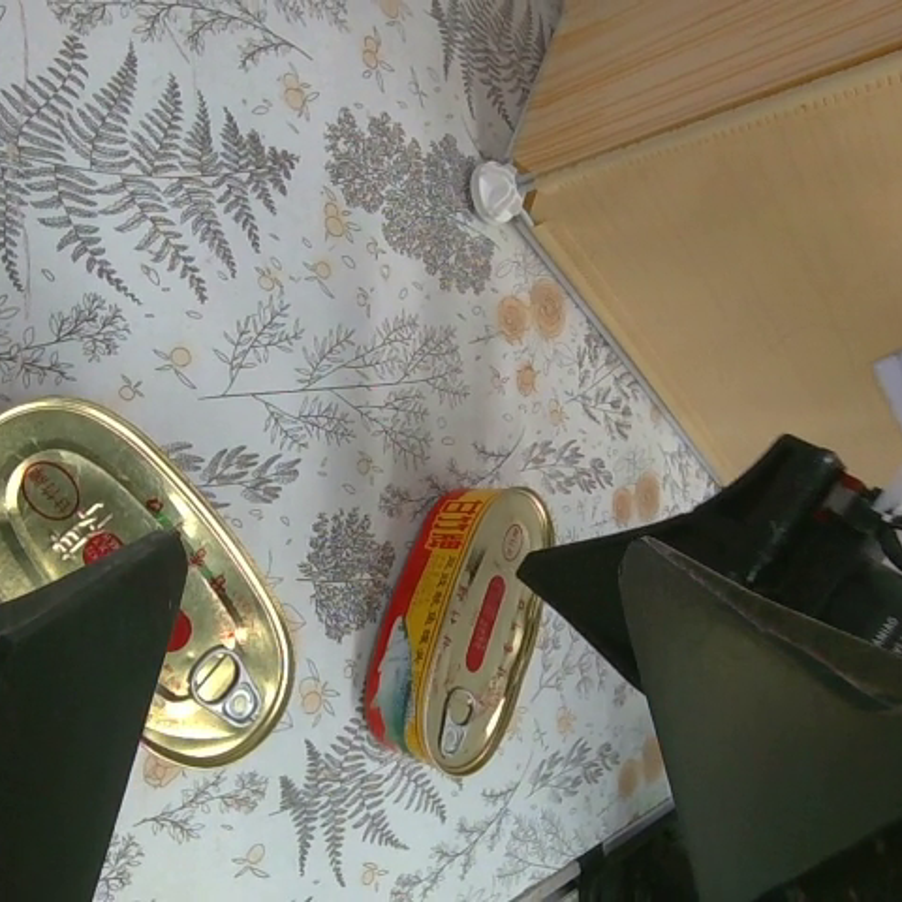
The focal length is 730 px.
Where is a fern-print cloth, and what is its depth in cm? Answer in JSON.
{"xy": [185, 215], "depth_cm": 29.7}
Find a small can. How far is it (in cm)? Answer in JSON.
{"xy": [459, 628], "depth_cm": 35.1}
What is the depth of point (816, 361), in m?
0.46
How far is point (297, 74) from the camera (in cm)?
33.9
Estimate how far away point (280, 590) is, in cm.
32.7
